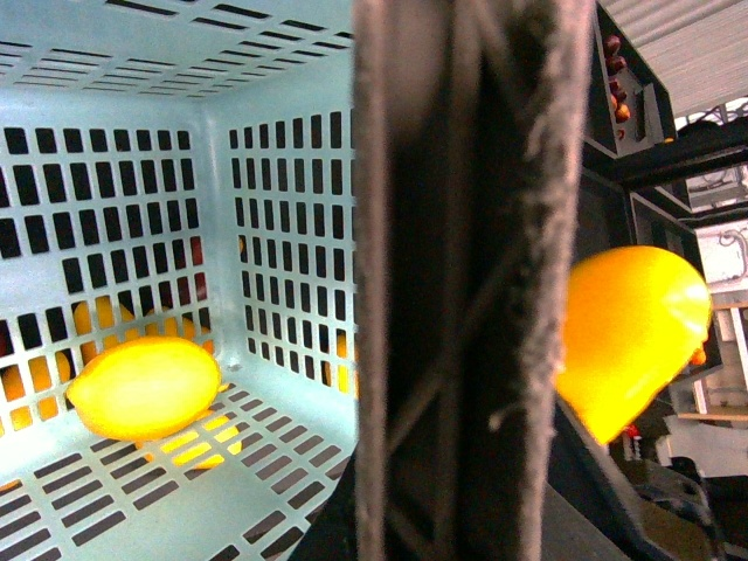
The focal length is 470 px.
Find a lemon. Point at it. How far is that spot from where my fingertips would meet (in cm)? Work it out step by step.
Where the fingertips would meet: pixel (414, 385), depth: about 10.2 cm
Lemon: pixel (146, 389), depth: about 26.9 cm
Ahead = object depth - fingertip depth = 26.9 - 10.2 = 16.7 cm
Right of the fingertips: about -14.1 cm
Down from the fingertips: about 3.8 cm
Straight-line distance = sqrt(ahead^2 + right^2 + down^2) = sqrt(16.7^2 + (-14.1)^2 + 3.8^2) = 22.2 cm
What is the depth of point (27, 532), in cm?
23.5
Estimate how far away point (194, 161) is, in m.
0.322
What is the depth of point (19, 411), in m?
0.278
